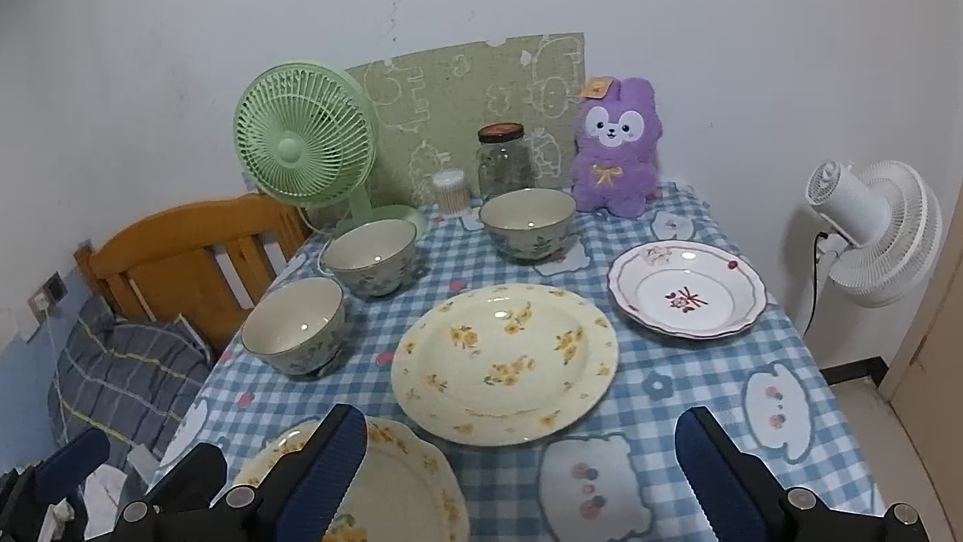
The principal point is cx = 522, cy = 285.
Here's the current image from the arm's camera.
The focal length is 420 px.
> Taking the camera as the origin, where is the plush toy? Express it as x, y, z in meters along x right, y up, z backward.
[0.146, 0.247, -0.573]
